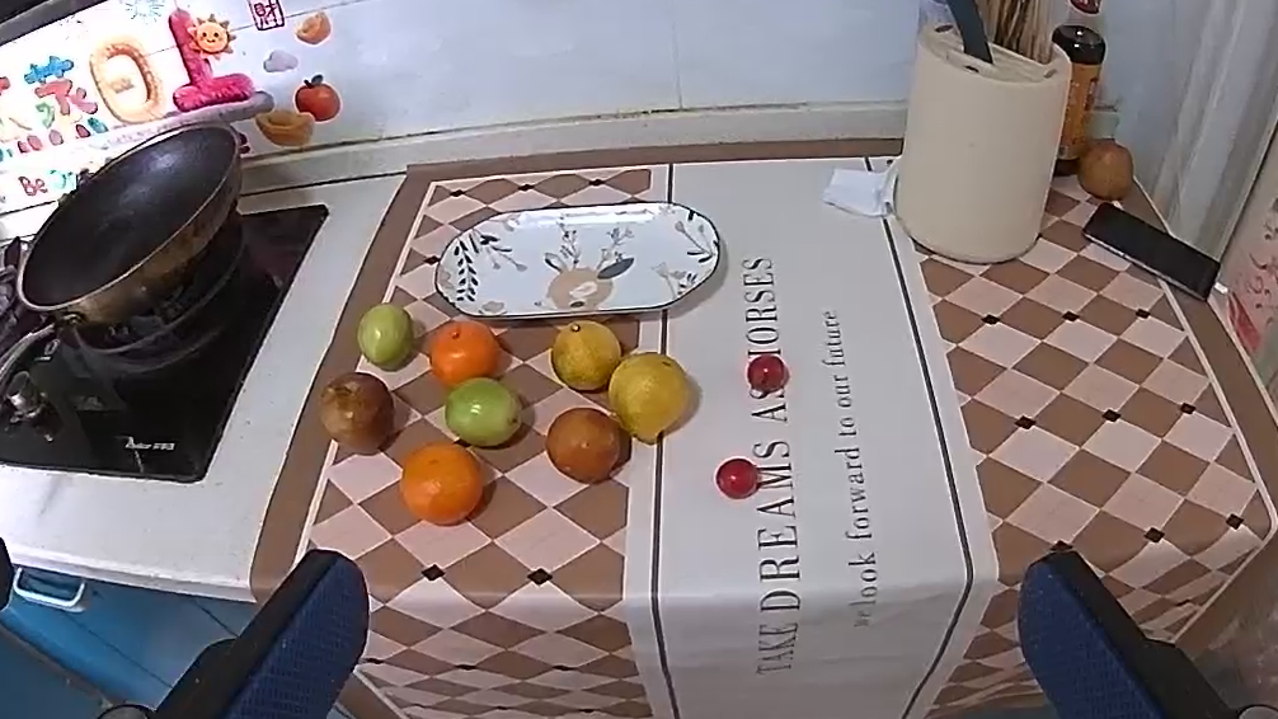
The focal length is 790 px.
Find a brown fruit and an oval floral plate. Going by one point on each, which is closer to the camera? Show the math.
Brown fruit: at (587, 446), depth ≈ 57.4 cm
Oval floral plate: at (623, 257), depth ≈ 76.9 cm
Comparison: 57.4 < 76.9
Answer: brown fruit
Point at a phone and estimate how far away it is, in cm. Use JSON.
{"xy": [1117, 229], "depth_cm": 75.8}
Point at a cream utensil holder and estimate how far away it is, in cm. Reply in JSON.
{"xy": [983, 125], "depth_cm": 64.0}
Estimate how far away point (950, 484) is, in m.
0.574
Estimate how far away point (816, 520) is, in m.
0.562
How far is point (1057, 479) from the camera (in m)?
0.565
